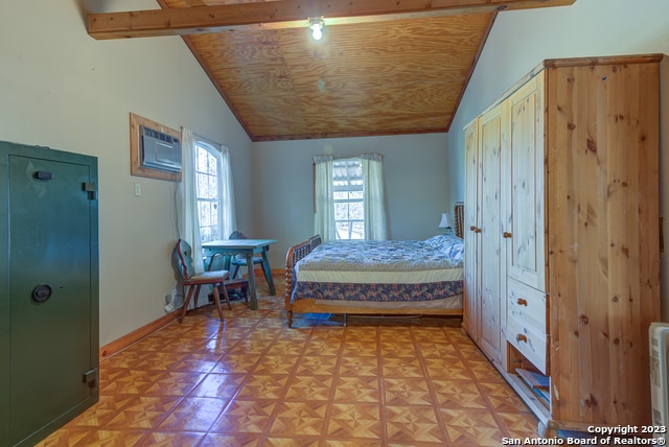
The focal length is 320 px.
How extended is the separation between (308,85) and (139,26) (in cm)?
253

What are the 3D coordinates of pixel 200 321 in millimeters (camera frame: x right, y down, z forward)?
(-1449, 1055, 3486)

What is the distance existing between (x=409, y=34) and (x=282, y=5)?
6.53 ft

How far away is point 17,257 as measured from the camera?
5.03ft

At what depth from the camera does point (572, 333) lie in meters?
1.58

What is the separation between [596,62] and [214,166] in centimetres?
445

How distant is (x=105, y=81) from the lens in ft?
8.83

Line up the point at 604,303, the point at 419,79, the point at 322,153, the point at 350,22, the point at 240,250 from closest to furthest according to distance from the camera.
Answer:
the point at 604,303, the point at 350,22, the point at 240,250, the point at 419,79, the point at 322,153

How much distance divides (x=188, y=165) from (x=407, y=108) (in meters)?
3.37

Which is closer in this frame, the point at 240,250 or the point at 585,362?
the point at 585,362

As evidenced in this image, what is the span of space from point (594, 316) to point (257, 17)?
2.82m

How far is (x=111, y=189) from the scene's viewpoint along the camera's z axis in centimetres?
274

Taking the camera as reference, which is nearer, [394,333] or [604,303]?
[604,303]

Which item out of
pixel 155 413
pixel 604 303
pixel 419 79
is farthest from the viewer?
pixel 419 79

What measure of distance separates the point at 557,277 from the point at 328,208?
14.7ft

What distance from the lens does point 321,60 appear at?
4.22 meters

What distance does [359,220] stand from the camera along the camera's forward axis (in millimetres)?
5949

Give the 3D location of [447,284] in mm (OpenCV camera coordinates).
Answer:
(1088, 587, 3100)

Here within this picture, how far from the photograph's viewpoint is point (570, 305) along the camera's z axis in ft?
5.19

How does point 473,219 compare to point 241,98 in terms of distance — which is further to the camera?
point 241,98

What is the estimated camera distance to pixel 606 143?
1566mm

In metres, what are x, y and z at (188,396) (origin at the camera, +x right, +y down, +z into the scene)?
(-0.92, 1.09, 2.04)

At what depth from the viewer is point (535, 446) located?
157 cm
